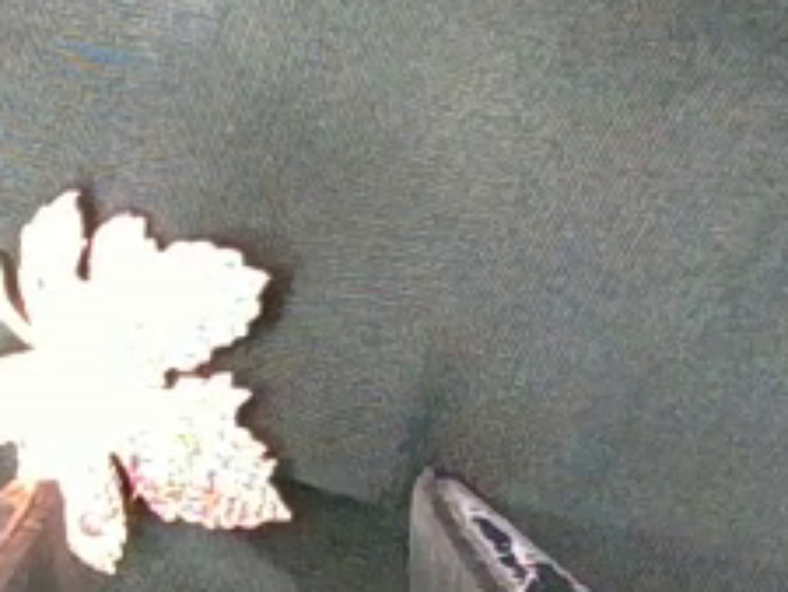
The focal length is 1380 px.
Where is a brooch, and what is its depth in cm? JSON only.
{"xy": [117, 383], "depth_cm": 15.4}
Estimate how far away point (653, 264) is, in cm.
12.9
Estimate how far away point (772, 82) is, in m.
0.120
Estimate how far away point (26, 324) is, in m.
0.158
